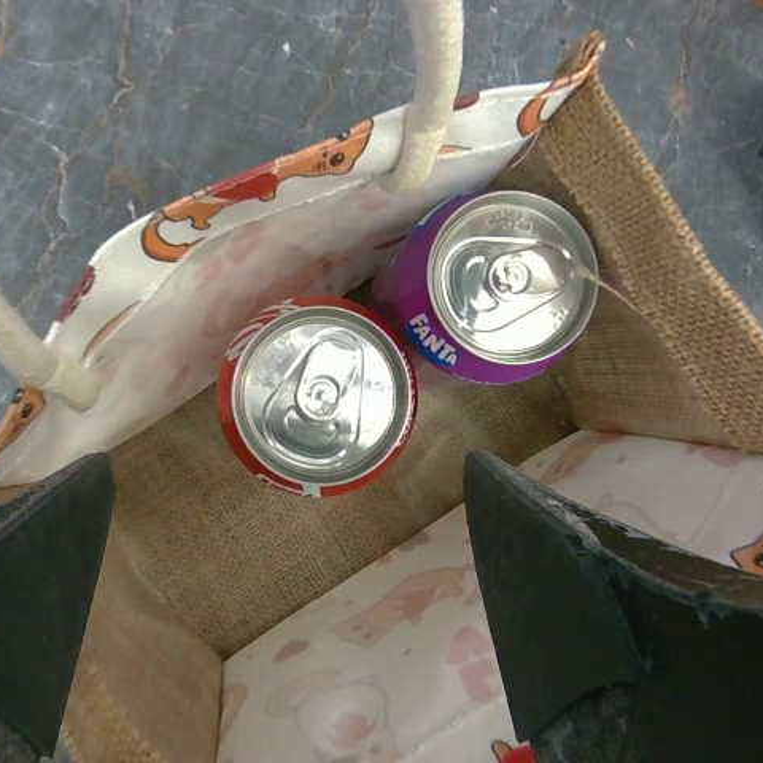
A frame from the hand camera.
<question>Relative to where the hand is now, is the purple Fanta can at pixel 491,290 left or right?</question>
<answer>Right</answer>
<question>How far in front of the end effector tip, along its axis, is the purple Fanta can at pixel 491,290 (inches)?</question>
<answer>About 2.5 in</answer>
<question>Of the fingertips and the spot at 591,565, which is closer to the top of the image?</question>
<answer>The fingertips</answer>
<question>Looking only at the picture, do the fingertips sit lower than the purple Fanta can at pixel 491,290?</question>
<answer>Yes</answer>
